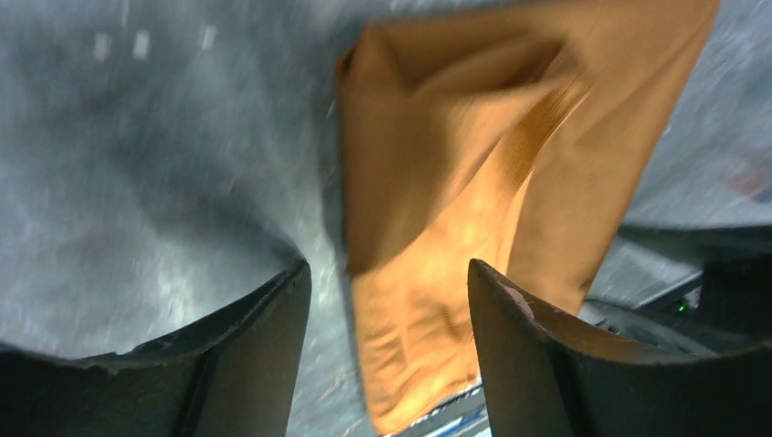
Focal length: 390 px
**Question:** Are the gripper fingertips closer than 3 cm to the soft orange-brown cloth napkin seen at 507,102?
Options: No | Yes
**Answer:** No

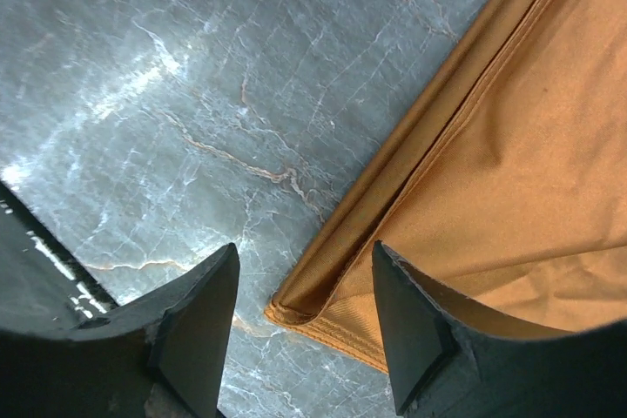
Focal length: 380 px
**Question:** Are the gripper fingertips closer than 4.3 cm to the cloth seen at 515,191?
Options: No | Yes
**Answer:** No

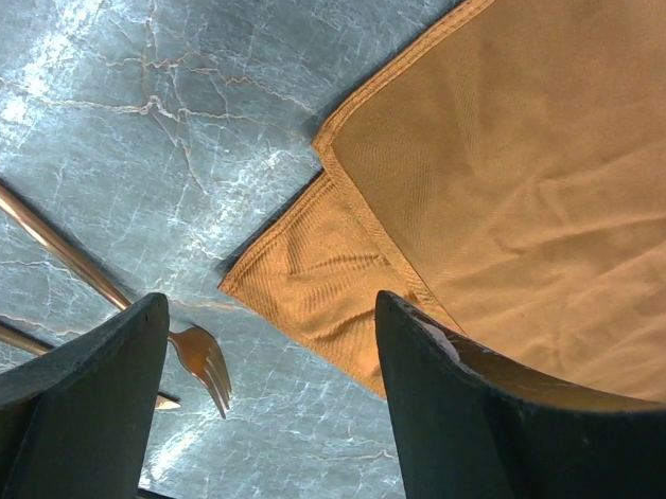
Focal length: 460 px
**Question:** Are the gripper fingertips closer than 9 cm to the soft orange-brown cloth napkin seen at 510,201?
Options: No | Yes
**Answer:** No

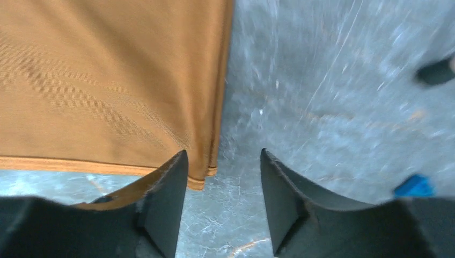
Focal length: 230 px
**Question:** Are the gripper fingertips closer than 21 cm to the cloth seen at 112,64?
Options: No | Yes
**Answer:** Yes

